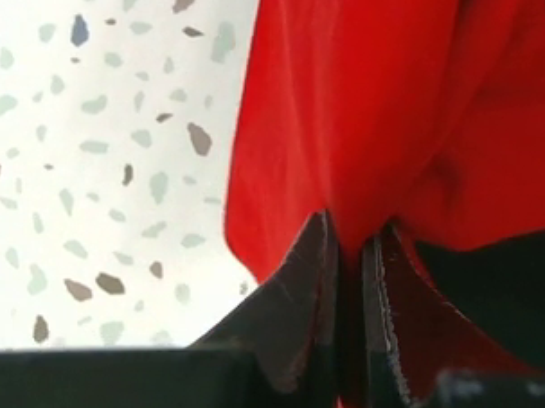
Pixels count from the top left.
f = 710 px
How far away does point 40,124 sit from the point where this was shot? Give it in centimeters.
48.5 centimeters.

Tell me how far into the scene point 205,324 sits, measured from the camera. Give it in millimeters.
487 millimeters.

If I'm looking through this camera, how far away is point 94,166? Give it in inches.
19.0 inches.

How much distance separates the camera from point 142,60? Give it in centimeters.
46.3 centimeters.

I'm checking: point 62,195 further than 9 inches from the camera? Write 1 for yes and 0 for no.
1

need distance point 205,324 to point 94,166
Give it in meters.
0.128 meters.

